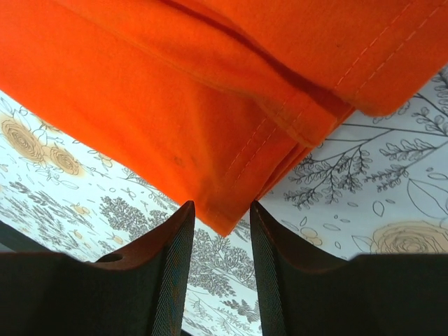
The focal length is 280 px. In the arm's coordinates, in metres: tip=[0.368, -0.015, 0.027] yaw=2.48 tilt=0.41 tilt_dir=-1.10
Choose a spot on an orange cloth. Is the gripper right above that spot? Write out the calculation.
Orange cloth: pixel (208, 94)
Spot straight below the gripper: (221, 206)
Gap right in the picture ≈ -0.007 m
Gap up in the picture ≈ 0.060 m
Picture right, in the arm's axes = (cos(yaw), sin(yaw)) = (cos(2.48), sin(2.48)) = (-0.789, 0.614)
Picture up, in the arm's axes = (-sin(yaw), cos(yaw)) = (-0.614, -0.789)
Move = gap right * picture right + gap up * picture up = -0.007 * (-0.789, 0.614) + 0.060 * (-0.614, -0.789) = (-0.031, -0.052) m
Goal = tip + move = (0.368, -0.015) + (-0.031, -0.052) = (0.337, -0.067) m
Length of the move = sqrt((-0.031)^2 + (-0.052)^2) = 0.061 m
Lined up (within 0.02 m)? 0.061 >= 0.02, so no
